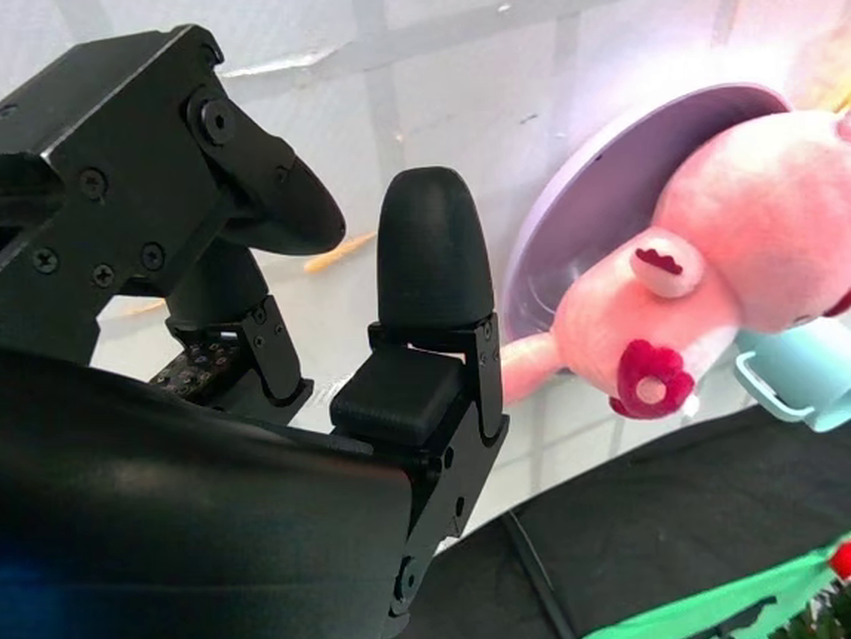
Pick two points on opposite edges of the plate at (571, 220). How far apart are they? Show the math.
Actual size: about 15.0 cm
Opposite edges: (503, 292), (733, 85)
Apparent size = sqrt((733 - 503)^2 + (292 - 85)^2) = 309 px
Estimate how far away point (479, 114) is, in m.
0.267
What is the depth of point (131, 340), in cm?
26.6
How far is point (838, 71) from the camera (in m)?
0.355
